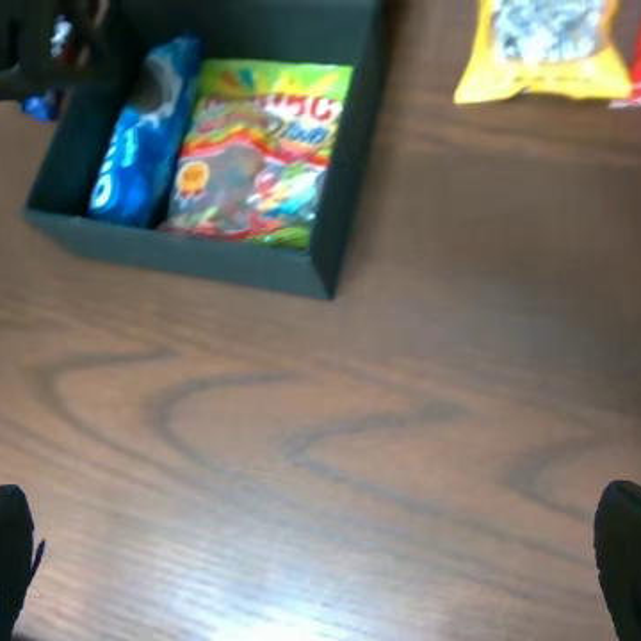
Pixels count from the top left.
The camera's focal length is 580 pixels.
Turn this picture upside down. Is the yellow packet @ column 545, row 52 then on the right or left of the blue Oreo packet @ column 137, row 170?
left
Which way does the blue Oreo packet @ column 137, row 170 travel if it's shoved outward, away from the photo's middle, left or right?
left
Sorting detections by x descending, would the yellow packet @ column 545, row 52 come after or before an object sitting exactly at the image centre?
before
